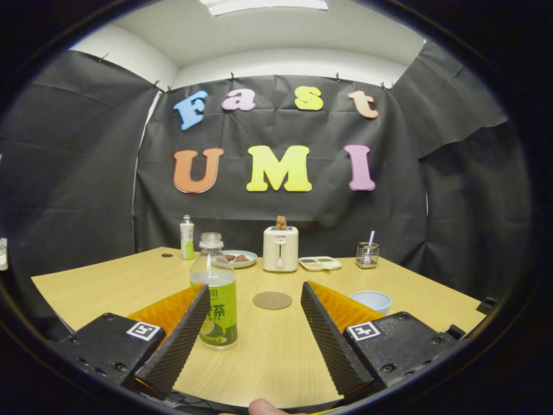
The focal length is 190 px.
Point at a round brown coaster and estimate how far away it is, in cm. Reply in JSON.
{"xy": [272, 300], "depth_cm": 37.9}
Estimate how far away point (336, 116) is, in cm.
92.5
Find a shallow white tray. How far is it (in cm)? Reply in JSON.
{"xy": [319, 263], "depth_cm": 66.9}
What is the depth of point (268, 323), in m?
0.277
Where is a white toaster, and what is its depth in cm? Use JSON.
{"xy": [280, 248], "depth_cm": 62.1}
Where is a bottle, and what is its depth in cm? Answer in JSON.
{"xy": [215, 291], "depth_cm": 19.3}
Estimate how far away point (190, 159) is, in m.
1.014
